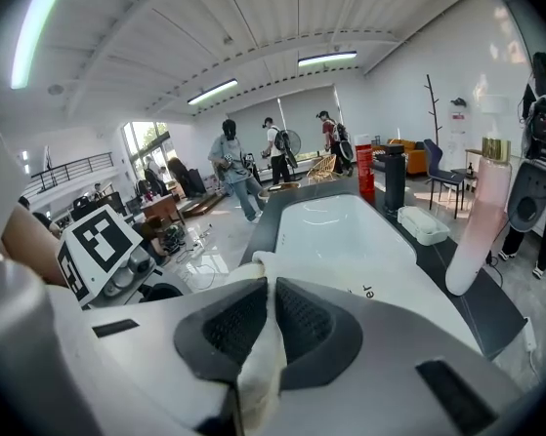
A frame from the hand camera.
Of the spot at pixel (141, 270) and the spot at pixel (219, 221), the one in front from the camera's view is the spot at pixel (141, 270).
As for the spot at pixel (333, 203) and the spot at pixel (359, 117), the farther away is the spot at pixel (359, 117).
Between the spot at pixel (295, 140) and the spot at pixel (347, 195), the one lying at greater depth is the spot at pixel (295, 140).
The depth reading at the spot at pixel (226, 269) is 5 ft.
